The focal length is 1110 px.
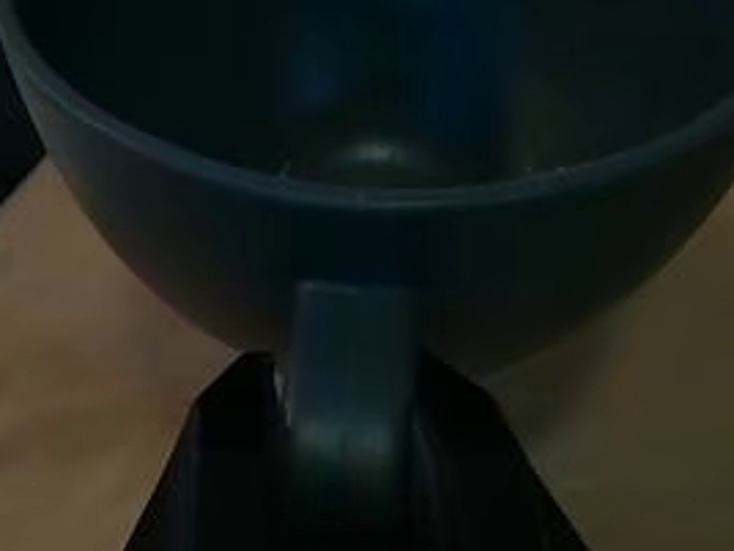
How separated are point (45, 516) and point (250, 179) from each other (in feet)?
0.347

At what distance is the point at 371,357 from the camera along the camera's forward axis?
0.097 metres

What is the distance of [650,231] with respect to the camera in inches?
4.21

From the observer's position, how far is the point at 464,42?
177 mm

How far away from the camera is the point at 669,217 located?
107mm

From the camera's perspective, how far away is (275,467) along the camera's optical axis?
8.5cm

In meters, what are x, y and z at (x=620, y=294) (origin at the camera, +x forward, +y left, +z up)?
(0.117, -0.025, -0.002)

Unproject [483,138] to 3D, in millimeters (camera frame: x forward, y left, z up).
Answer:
(181, -18, 22)

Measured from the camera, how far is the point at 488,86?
178 mm

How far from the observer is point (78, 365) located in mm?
199

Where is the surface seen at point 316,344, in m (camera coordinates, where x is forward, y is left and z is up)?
(0.097, 0.005, -0.006)

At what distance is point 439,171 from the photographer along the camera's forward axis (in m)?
0.177

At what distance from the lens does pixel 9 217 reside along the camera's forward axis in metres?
0.229

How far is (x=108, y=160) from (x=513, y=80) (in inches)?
3.47
